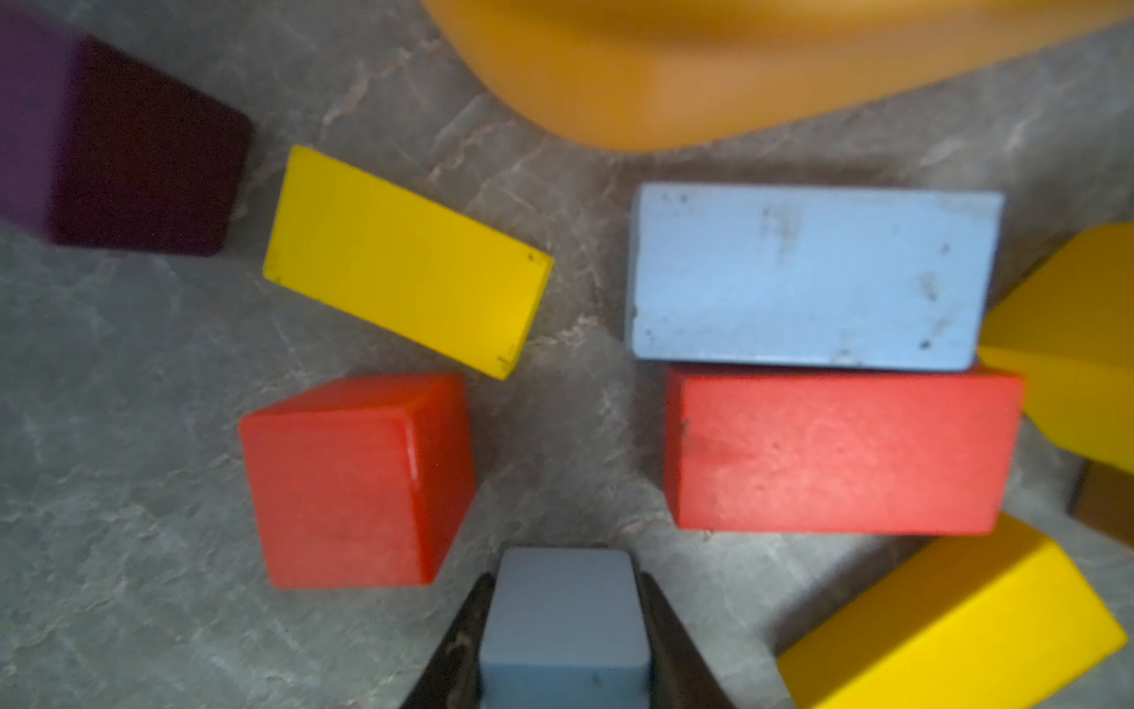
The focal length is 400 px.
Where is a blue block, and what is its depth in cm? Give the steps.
Position in the image: (812, 276)
Opposite edges: (629, 270), (987, 283)
Size in the image = sqrt((987 - 629)**2 + (283 - 270)**2) = 358 px
Physical size ~ 6.1 cm
Depth = focal length * physical size / size in the image = 400 * 6.1 / 358 = 6.8 cm
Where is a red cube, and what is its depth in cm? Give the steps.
Position in the image: (793, 449)
Opposite edges: (842, 532), (845, 372)
Size in the image = sqrt((845 - 842)**2 + (532 - 372)**2) = 160 px
Physical size ~ 3.0 cm
Depth = focal length * physical size / size in the image = 400 * 3.0 / 160 = 7.5 cm
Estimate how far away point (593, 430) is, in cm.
9.1
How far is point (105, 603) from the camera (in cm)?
10.5
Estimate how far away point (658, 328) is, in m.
0.071
